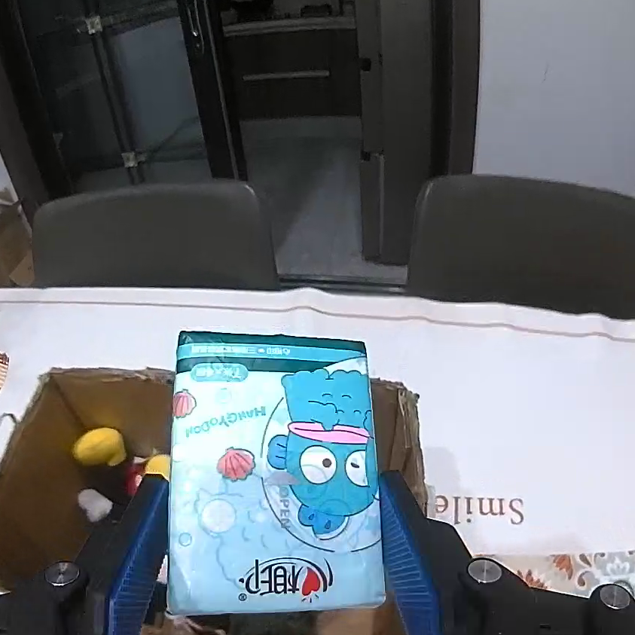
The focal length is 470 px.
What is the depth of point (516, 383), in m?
0.419
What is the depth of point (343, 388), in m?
0.117
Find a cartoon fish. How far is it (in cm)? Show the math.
Position in the image: (275, 469)
Edges: (313, 370), (329, 536)
Size in pixels = sqrt((329 - 313)**2 + (536 - 370)**2) = 167 px
Real size ~ 4.1 cm
Distance = focal length * real size / size in pixels = 470 * 4.1 / 167 = 11.5 cm
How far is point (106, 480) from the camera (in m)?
0.337
